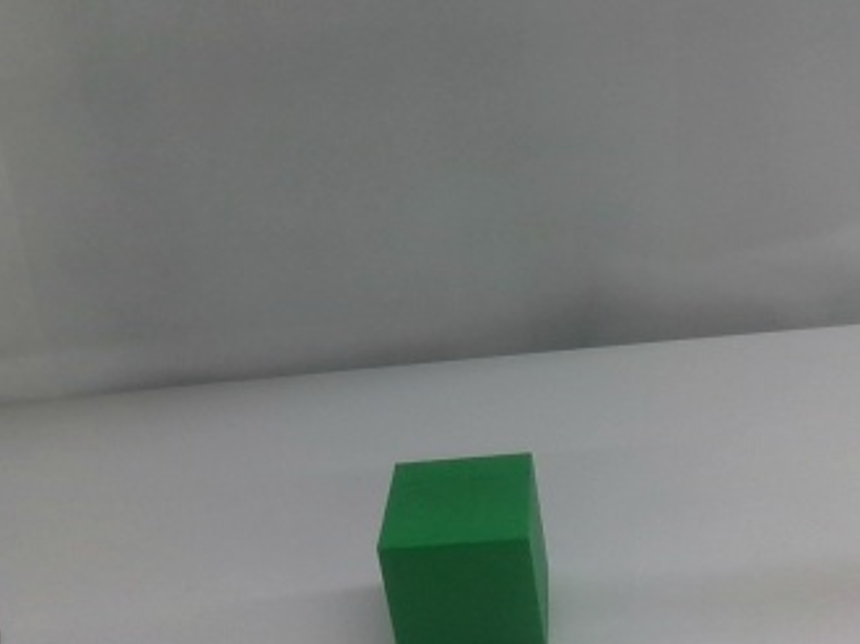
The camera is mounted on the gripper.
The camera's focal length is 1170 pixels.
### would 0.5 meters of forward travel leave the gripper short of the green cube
No.

